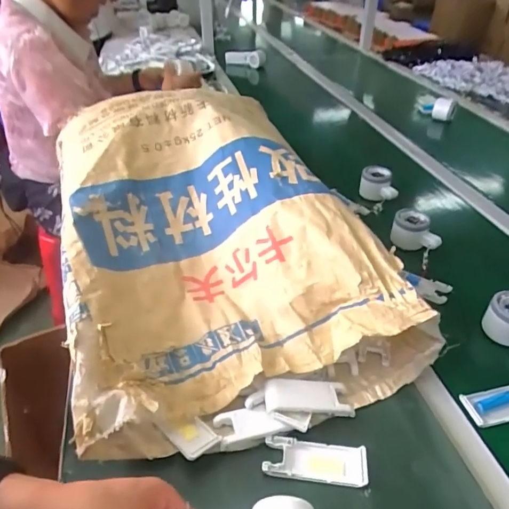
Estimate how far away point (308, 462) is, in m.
0.435
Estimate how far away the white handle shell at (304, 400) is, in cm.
47.5
